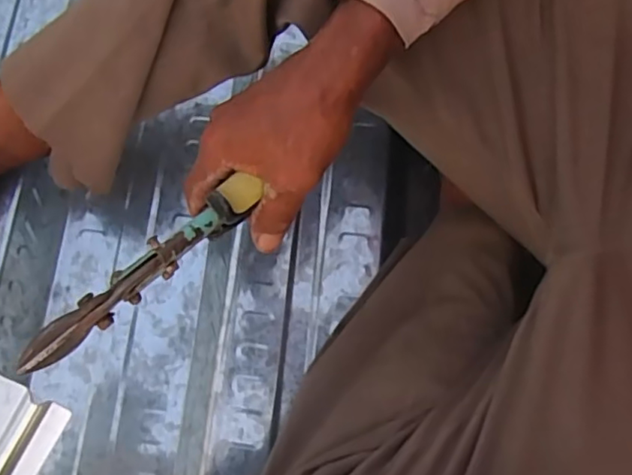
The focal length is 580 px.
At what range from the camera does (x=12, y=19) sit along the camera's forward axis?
529mm

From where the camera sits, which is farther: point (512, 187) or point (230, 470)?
point (230, 470)

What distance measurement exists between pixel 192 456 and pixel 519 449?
0.250m

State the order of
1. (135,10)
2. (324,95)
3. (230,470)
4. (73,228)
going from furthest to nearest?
(73,228) > (230,470) > (135,10) > (324,95)

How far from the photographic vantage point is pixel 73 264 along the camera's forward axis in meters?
0.527

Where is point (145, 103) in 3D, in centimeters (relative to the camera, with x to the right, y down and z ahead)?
(-13.1, -10.3, 42.9)

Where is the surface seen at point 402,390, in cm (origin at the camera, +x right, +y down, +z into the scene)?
(5.6, 10.3, 40.8)

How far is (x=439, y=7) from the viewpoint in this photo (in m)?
0.349

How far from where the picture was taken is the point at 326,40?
32.9 centimetres

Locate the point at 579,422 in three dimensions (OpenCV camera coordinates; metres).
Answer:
(0.151, 0.108, 0.371)

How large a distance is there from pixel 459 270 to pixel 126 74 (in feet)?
0.976

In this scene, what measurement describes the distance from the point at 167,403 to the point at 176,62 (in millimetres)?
294

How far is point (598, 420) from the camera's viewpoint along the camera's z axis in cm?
37.3

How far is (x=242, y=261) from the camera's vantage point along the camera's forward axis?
495 mm

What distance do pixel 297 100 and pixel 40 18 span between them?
353 millimetres

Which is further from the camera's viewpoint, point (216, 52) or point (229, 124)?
point (216, 52)

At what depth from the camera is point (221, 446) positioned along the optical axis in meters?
0.458

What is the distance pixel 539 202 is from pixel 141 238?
343 millimetres

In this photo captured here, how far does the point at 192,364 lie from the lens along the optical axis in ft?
1.698

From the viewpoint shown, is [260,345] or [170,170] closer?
[260,345]

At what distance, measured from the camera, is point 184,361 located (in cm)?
51.9

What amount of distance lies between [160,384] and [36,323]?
0.126 metres

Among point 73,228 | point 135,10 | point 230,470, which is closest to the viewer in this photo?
point 135,10
